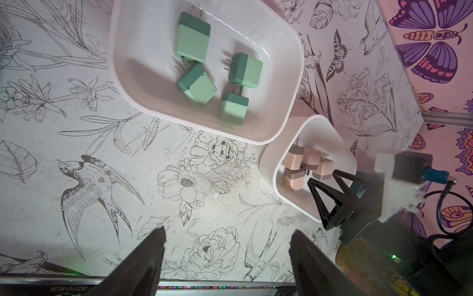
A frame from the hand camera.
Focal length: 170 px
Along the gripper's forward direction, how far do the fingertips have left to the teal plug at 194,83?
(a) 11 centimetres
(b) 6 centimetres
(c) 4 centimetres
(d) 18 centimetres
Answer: d
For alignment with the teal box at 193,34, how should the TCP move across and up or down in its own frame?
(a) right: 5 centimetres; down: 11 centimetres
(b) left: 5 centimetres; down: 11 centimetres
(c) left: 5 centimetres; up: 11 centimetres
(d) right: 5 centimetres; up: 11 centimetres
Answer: c
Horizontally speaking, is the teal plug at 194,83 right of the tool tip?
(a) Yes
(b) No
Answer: b
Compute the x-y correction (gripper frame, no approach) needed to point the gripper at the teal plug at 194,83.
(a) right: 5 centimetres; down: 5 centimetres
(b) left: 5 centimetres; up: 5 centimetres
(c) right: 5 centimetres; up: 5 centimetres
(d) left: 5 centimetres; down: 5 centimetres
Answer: b
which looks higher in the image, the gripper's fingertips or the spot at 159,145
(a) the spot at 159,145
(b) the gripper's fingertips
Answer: a
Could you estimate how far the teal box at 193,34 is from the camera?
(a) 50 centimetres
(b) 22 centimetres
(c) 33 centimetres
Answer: b
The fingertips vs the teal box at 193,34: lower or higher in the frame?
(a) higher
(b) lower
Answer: b
